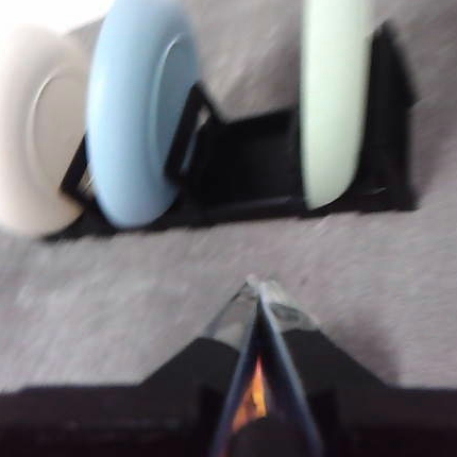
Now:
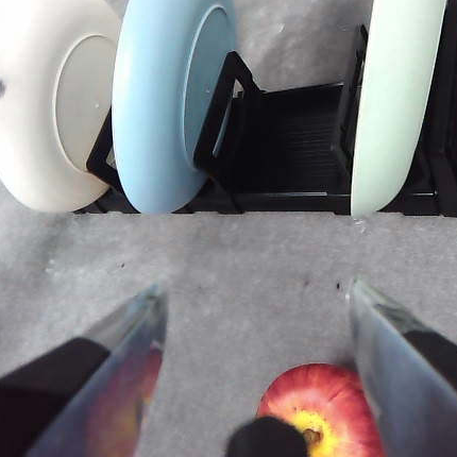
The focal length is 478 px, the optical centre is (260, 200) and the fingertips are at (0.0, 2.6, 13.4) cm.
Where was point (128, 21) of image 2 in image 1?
[100, 49]
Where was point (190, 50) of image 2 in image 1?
[158, 73]
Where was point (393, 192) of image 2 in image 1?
[344, 185]
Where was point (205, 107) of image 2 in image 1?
[173, 129]
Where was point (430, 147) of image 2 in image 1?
[375, 145]
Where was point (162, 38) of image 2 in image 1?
[132, 58]
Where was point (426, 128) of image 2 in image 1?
[370, 129]
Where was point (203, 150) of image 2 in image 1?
[172, 166]
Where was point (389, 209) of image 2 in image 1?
[346, 208]
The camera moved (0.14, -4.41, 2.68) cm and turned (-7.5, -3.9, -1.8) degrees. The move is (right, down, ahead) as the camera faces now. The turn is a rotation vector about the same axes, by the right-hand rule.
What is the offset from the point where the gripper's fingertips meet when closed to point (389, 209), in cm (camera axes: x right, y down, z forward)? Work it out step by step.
Same point in image 1: (346, 208)
Lens distortion: small
Without the rotation = (346, 208) rotated by (7.5, 3.9, 1.8) degrees = (381, 148)
Disparity in y = 148 - 209 = -61 px
Pixels from centre = 148 - 200 = -52 px
Depth = (focal length × move down - pixels from centre × move ahead) / disparity = (478 × (-4.41) - (-52) × 2.68) / (-61) = (-2107.98 - (-139.36)) / (-61) = -1968.62 / (-61) = 32.3 cm
Right of the camera = (x - centre x) × depth / focal length = (389 - 260) × 32.3 / 478 = 8.7 cm
Down from the camera = (y - centre y) × depth / focal length = (209 - 200) × 32.3 / 478 = 0.6 cm
From the fingertips = (right, down, depth) - fingertips = (8.7, 0.6, 32.3) - (0.0, 2.6, 13.4) = (8.7, -2.0, 18.9) cm
Would the fingertips close on that exact spot? no
